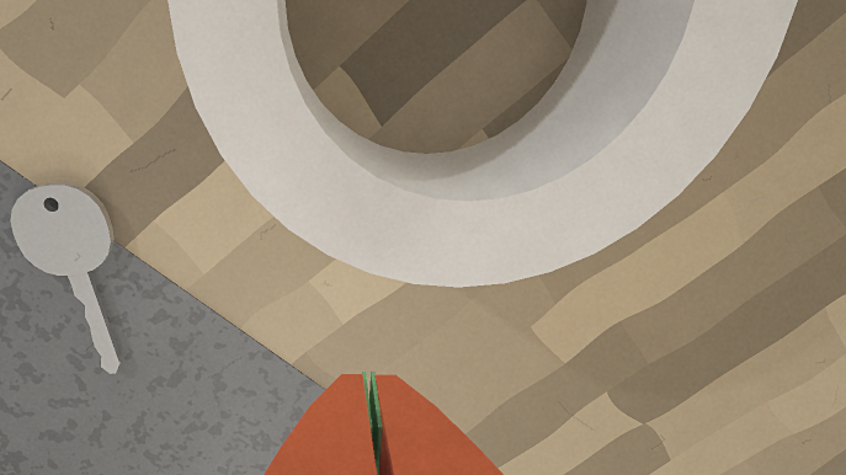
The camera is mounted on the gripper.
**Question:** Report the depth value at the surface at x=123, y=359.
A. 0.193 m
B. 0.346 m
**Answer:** A

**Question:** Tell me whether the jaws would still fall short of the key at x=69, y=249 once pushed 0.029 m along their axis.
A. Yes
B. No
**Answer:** A

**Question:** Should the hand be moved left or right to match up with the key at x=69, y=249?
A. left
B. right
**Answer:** A

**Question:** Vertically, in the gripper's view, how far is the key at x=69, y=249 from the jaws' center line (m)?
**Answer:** Up 0.006 m.

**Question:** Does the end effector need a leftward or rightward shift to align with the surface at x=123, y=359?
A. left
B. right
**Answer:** A

